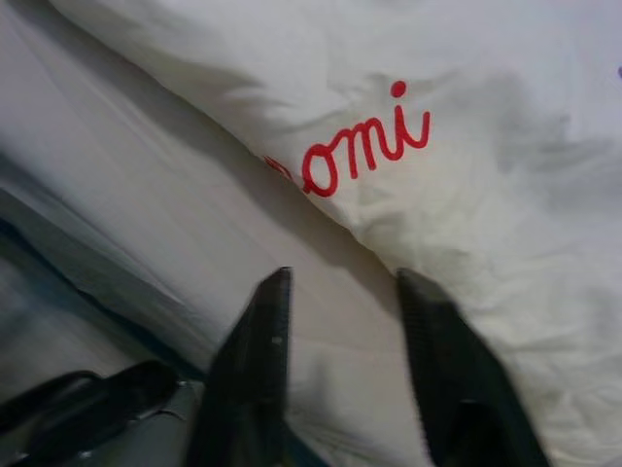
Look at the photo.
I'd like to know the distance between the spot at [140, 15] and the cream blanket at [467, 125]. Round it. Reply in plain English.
The cream blanket at [467, 125] lies at a distance from the spot at [140, 15] of about 15 centimetres.

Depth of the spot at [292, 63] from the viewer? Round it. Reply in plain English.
The camera's distance to the spot at [292, 63] comes out to 17 centimetres.

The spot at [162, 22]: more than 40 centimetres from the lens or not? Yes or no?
no

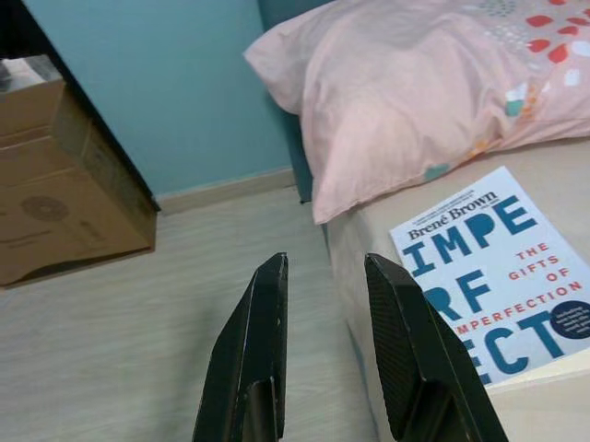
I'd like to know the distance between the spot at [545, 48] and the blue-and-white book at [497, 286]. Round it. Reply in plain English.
The blue-and-white book at [497, 286] lies at a distance from the spot at [545, 48] of about 31 centimetres.

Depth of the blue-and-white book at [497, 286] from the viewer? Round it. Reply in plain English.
The camera's distance to the blue-and-white book at [497, 286] comes out to 32 centimetres.

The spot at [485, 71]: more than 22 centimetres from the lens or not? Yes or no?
yes

